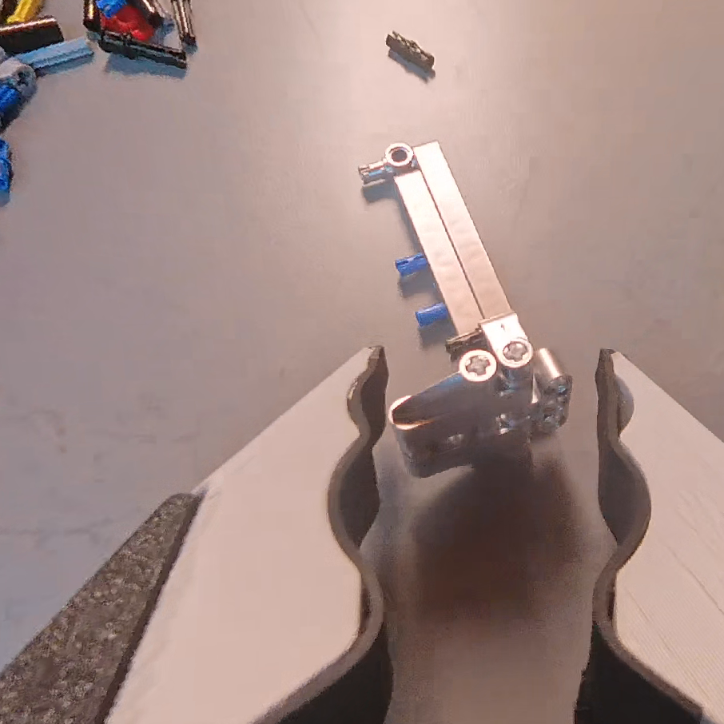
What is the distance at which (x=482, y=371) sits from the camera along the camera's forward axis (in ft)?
0.430

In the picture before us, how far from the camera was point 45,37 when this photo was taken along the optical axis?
0.228 meters

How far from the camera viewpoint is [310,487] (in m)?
0.098

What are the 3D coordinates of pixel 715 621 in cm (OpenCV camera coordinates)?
(4.1, 3.0, 6.5)

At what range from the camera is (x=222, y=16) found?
9.11 inches

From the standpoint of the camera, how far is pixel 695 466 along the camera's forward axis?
9.0cm

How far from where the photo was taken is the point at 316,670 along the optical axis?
6.9 centimetres

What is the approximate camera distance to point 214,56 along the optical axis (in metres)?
0.225

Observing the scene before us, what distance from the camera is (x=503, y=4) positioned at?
21.8 cm

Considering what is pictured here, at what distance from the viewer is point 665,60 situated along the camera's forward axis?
0.200 m
